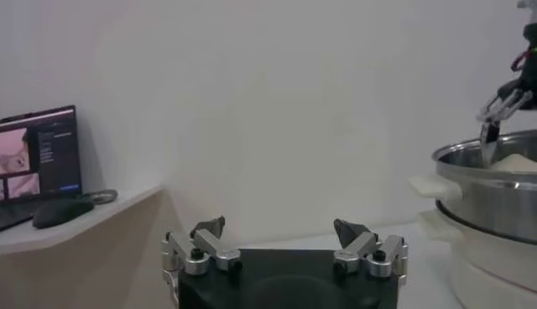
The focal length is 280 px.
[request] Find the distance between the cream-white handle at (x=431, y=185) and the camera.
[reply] 35.8 cm
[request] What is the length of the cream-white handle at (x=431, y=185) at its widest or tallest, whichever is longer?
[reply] 6.9 cm
